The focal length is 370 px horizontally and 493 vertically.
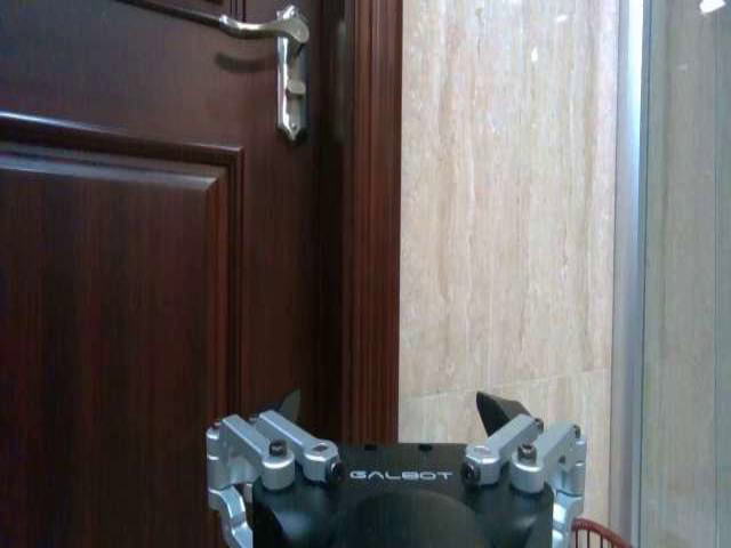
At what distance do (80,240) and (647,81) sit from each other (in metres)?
0.946

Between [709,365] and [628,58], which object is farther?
[628,58]

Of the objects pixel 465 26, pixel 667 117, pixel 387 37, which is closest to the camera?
pixel 387 37

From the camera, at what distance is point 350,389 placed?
494 millimetres

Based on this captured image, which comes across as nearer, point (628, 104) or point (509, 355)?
point (509, 355)

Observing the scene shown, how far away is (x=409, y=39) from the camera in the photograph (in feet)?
1.760

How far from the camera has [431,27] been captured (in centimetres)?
55.1

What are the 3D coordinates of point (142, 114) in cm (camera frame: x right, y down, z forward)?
(-29.4, -16.0, 48.2)

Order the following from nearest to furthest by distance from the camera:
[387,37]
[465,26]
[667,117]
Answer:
[387,37] → [465,26] → [667,117]

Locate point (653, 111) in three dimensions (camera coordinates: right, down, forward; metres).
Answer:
(0.532, -0.235, 0.691)

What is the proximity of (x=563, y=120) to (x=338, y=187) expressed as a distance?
431 millimetres

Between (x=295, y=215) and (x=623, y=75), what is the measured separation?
2.162 ft

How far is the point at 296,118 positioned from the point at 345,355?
275mm

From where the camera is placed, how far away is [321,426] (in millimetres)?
533

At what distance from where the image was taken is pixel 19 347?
1.468 feet

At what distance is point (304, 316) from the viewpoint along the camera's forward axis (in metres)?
0.564

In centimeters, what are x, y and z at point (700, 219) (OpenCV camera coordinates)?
(55.9, -7.5, 62.4)

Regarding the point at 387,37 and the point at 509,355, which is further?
the point at 509,355

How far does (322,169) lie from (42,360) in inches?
15.60

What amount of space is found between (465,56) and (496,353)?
355 mm

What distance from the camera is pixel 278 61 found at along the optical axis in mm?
545

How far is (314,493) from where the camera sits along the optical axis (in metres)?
0.128

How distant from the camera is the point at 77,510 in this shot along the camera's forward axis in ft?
1.546
